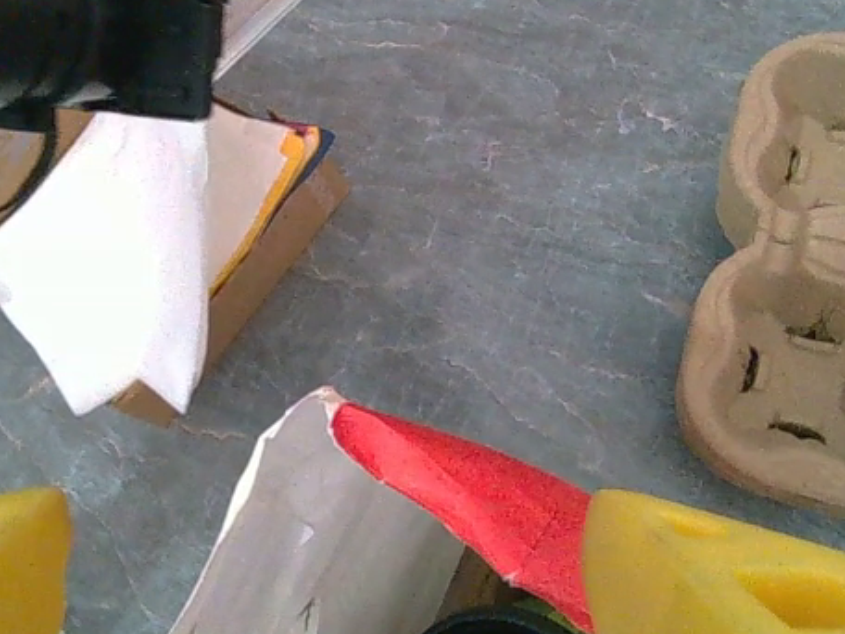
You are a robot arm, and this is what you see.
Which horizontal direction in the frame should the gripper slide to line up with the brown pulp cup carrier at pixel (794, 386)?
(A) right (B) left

(A) right

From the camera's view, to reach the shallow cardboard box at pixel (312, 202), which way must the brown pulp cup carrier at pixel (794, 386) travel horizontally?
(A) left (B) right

(A) left

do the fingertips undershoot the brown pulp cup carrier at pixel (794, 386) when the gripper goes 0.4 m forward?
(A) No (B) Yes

(A) No

